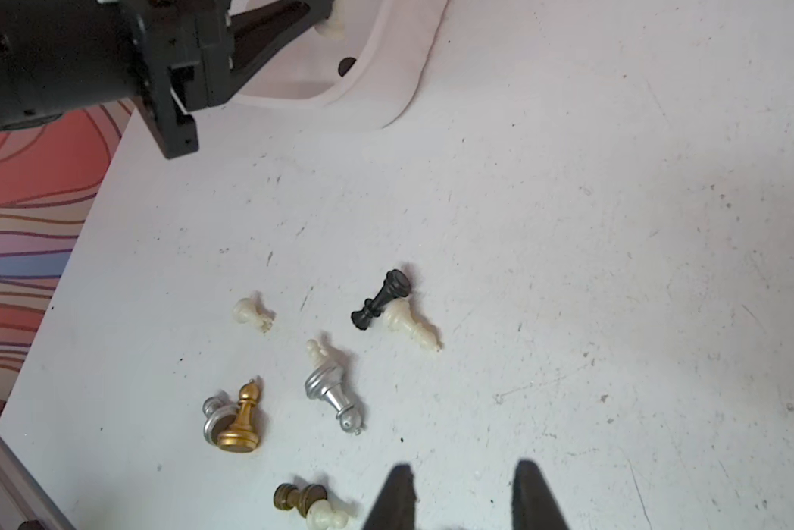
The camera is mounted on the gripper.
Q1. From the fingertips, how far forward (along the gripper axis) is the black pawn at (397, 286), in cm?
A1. 19.2 centimetres

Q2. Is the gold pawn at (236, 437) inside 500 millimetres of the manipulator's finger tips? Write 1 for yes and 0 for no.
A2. 1

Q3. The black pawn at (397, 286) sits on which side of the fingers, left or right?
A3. left

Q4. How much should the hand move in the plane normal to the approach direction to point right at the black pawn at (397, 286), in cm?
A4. left 4.4 centimetres, down 9.6 centimetres

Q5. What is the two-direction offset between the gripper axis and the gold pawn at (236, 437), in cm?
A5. left 15.0 centimetres, down 18.8 centimetres

